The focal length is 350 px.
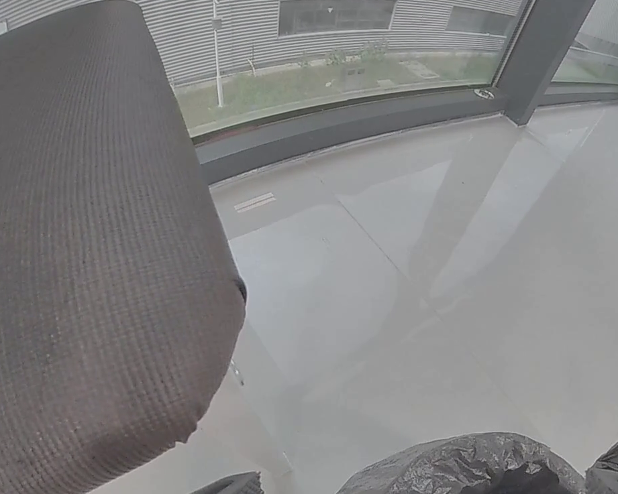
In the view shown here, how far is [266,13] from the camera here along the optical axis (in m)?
0.615

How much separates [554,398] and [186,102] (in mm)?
861

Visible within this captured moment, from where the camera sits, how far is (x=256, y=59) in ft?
2.216

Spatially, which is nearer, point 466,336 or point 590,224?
point 466,336

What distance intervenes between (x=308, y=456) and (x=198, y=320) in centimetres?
42.0

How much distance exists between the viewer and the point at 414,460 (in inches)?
9.25

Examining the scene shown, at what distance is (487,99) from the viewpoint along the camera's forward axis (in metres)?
0.994

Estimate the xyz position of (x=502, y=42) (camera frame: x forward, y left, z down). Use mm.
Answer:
(924, -557, -679)

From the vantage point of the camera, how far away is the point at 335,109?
2.793ft

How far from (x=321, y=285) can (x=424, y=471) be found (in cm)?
39.7

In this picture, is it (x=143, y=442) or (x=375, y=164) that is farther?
(x=375, y=164)

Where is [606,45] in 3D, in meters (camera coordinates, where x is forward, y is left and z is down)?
(1.156, -1.286, -1.049)

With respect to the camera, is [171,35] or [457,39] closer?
[171,35]

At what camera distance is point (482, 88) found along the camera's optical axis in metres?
1.030

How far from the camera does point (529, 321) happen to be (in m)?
0.546

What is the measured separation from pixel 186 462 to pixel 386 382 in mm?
307

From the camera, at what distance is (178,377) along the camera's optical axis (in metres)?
0.079

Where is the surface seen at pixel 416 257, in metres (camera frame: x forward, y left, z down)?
(0.641, -0.201, 0.017)

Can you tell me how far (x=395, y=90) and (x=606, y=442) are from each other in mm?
958

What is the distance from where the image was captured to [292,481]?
0.398 meters

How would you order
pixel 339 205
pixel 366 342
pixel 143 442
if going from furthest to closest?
1. pixel 339 205
2. pixel 366 342
3. pixel 143 442

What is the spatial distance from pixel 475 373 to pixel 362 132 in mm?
637

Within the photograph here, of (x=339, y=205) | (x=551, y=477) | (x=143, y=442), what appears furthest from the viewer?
(x=339, y=205)
